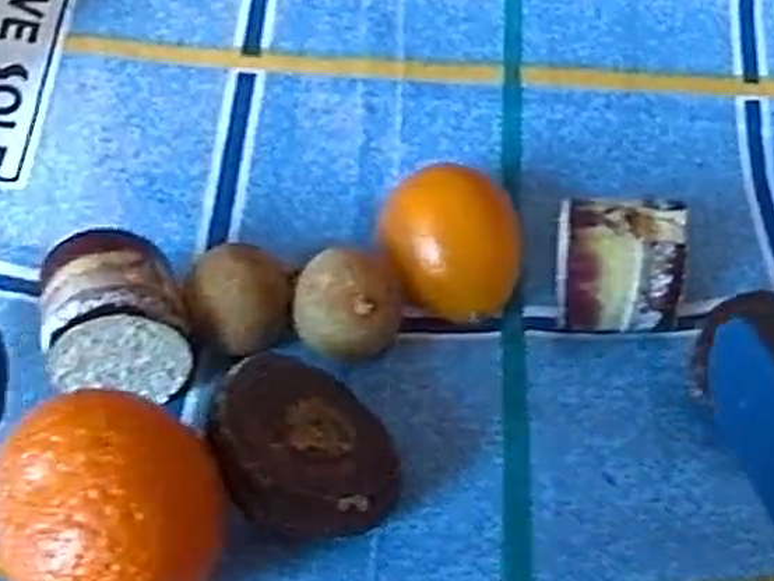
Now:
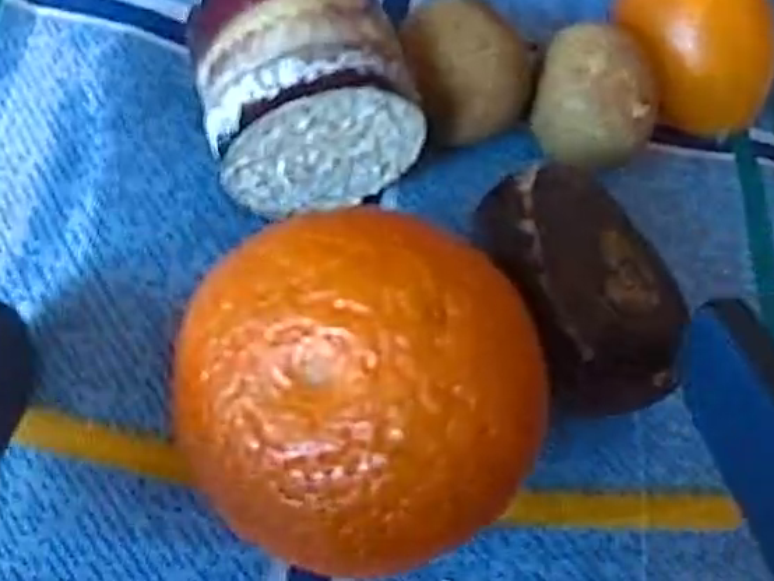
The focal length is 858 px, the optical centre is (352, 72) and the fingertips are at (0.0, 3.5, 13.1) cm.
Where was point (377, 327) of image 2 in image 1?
[68, 450]
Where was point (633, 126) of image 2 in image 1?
[361, 321]
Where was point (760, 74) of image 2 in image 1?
[499, 263]
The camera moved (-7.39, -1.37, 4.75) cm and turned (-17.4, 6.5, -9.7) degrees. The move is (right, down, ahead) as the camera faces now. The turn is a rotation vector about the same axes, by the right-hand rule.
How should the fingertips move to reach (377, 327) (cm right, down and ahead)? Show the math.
Match in image 1: (68, 450)
Lens distortion: too large to triangulate
Depth ≈ 9.1 cm
Right of the camera = (x − centre x) × depth ÷ focal length = (377 − 352) × 9.1 ÷ 858 = 0.3 cm
Down from the camera = (y − centre y) × depth ÷ focal length = (327 − 72) × 9.1 ÷ 858 = 2.7 cm
Offset = (right, down, depth) − fingertips = (0.3, 2.7, 9.1) − (0.0, 3.5, 13.1) = (0.3, -0.8, -4.0) cm
Is that point where the fingertips would close? maybe
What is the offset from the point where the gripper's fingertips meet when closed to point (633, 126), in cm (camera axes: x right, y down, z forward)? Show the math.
Match in image 1: (361, 321)
Lens distortion: small
With the camera's turn undone = (361, 321) rotated by (17.4, -6.5, 9.7) degrees = (245, 45)
Shift in x = 245 − 633 = -388 px
Pixels from centre = 245 − 352 = -107 px
Depth = (focal length × move right − pixels from centre × move ahead) ÷ shift = (858 × (-7.39) − (-107) × 4.75) ÷ (-388) = (-6340.62 − (-508.25)) ÷ (-388) = -5832.37 ÷ (-388) = 15.0 cm
Right of the camera ≈ 5.1 cm
Down from the camera ≈ 1.0 cm
Offset = (right, down, depth) − fingertips = (5.1, 1.0, 15.0) − (0.0, 3.5, 13.1) = (5.1, -2.5, 1.9) cm
Is that point where the fingertips would close? no
